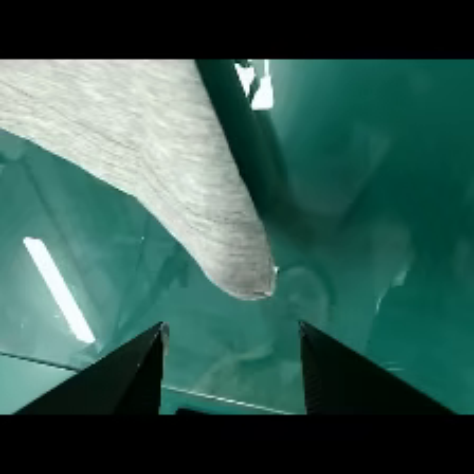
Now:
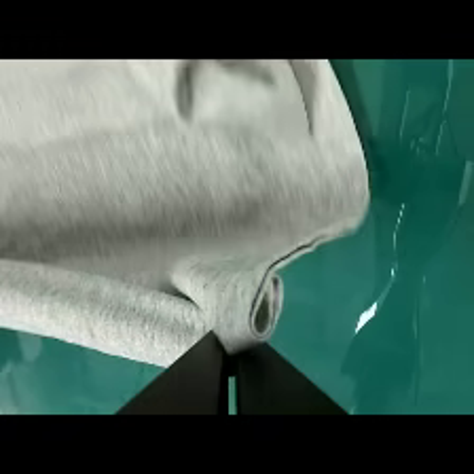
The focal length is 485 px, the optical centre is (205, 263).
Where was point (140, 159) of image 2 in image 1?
out of view
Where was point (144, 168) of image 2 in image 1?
out of view
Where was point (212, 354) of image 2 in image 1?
on the gripper
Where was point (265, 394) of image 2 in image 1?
on the gripper
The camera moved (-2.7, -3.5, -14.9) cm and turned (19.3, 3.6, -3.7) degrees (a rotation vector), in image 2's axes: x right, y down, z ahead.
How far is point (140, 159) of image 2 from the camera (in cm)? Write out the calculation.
Match in image 1: out of view, so can't triangulate
Depth ≈ 25.2 cm
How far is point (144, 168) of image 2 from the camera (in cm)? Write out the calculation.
Match in image 1: out of view, so can't triangulate
Depth ≈ 25.3 cm
